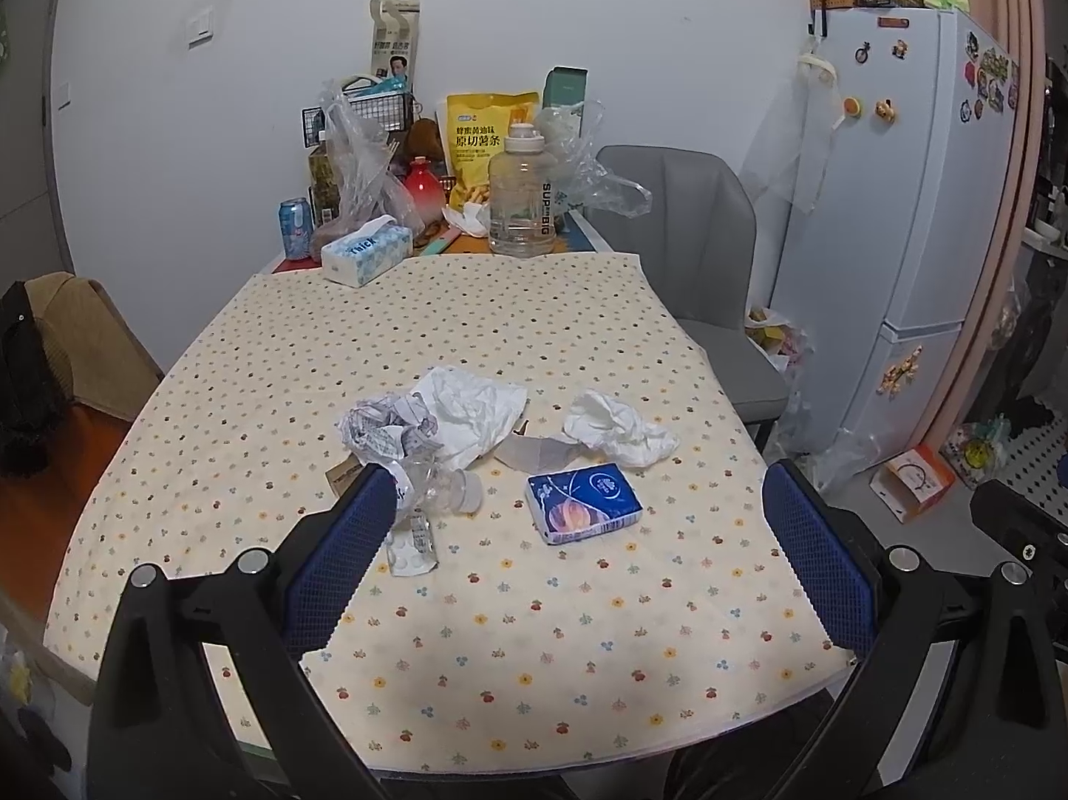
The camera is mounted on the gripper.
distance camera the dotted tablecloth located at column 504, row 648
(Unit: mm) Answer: 229 millimeters, roughly.
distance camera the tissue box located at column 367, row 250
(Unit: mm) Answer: 640 millimeters, roughly.
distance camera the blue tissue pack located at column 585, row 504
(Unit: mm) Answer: 317 millimeters, roughly.
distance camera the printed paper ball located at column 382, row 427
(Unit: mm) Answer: 302 millimeters, roughly.
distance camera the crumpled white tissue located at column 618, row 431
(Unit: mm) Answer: 373 millimeters, roughly.
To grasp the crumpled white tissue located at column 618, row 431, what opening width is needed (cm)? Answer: 4.8 centimeters or so.
